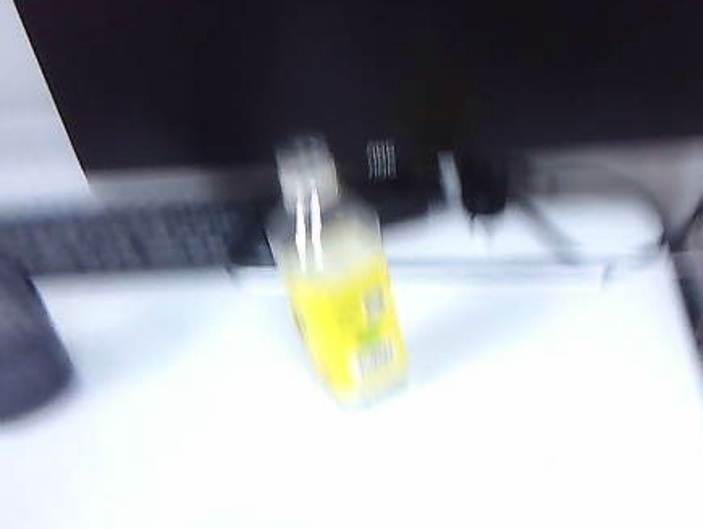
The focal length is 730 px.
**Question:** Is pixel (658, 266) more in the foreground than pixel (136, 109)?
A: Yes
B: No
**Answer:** A

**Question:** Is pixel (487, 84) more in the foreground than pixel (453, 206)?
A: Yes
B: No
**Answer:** A

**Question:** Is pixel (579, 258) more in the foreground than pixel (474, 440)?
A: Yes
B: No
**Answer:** B

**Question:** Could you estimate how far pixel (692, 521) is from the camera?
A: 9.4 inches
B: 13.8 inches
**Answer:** B

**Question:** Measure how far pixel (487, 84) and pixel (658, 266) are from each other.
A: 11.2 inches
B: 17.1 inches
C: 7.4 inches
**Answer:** C

